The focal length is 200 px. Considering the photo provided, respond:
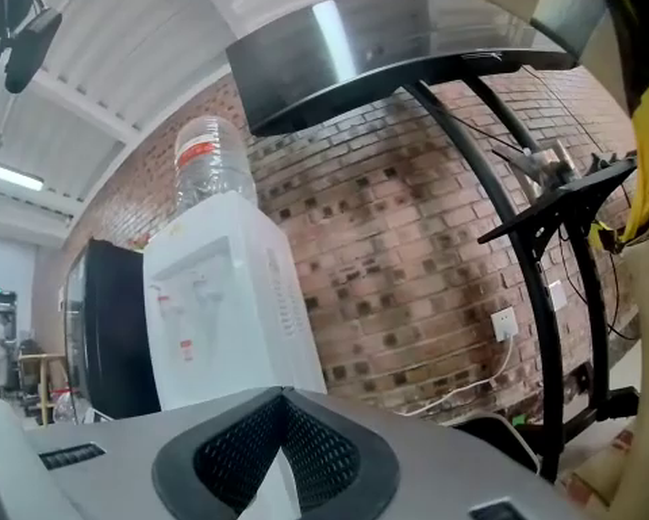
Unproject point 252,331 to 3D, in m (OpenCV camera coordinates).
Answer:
(-0.116, 0.116, 0.305)

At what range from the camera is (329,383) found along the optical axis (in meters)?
0.635

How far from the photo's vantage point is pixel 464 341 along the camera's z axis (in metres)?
0.592

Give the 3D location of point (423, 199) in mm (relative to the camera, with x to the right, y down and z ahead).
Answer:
(366, -221, 731)

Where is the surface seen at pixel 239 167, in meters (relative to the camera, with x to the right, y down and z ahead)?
(-0.251, -0.294, 0.575)

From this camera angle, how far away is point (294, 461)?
80 millimetres

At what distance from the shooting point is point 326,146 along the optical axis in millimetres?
866

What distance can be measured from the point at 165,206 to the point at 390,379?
144.4 cm

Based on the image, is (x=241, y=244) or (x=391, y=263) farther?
(x=391, y=263)

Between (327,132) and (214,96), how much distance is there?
3.612ft

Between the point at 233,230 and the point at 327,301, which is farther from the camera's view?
the point at 327,301

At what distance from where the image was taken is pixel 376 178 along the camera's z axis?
0.785m

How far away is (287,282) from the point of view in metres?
0.510

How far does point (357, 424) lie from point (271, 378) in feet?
0.839

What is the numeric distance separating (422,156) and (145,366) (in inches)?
55.73

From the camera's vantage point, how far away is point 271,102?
1.469 ft

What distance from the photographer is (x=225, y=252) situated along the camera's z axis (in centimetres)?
36.7

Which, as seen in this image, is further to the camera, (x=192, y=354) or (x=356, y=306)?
(x=356, y=306)

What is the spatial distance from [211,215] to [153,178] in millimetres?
1348

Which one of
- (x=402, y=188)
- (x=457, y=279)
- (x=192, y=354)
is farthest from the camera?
(x=402, y=188)

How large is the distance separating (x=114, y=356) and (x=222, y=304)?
2.073 ft

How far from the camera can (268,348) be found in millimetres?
300

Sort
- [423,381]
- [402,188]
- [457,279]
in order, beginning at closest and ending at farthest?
[423,381]
[457,279]
[402,188]
